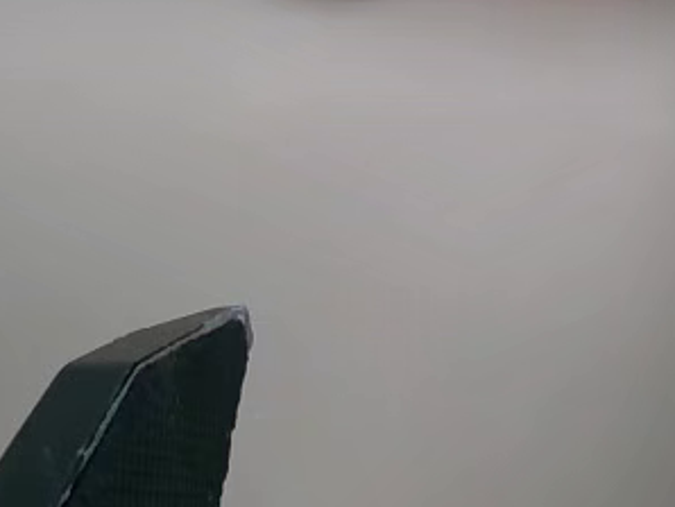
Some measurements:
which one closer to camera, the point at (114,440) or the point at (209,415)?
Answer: the point at (114,440)
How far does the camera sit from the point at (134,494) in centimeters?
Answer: about 7.3 cm
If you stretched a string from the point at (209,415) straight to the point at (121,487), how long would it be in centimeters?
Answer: about 2.0 cm
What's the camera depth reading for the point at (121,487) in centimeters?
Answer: about 7.1 cm
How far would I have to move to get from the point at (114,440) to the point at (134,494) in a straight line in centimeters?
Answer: about 0.5 cm
